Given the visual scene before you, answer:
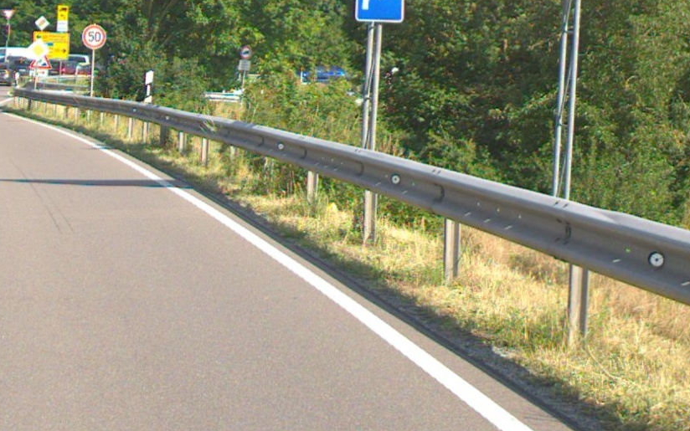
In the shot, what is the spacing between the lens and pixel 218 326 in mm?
15632

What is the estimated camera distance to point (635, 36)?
118 ft

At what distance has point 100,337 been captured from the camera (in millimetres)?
15043

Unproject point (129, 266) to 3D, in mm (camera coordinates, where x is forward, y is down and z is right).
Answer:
(19715, 352, -1479)

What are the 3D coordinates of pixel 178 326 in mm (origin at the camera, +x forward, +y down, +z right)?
(15598, 601, -901)

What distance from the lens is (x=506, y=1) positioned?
127ft

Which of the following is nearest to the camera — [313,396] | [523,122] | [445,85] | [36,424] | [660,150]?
[36,424]

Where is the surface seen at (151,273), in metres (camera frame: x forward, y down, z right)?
(19.36, 0.39, -1.31)

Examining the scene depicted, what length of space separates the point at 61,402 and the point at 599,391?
2403 mm

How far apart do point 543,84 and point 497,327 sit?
84.1 feet

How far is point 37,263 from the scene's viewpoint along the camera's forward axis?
795 inches

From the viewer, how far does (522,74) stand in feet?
128

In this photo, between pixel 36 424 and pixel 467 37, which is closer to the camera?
pixel 36 424

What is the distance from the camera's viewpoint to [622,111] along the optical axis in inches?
1383

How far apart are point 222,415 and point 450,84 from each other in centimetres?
3094

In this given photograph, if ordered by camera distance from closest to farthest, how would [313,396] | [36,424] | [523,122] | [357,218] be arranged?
[36,424] → [313,396] → [357,218] → [523,122]

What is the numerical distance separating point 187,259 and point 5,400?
8.32 metres

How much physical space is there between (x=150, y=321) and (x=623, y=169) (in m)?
18.9

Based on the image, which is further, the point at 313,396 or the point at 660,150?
the point at 660,150

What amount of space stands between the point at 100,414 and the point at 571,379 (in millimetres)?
2510

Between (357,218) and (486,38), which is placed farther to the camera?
(486,38)

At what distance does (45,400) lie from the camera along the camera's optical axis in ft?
40.7

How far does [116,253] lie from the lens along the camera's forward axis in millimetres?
21066
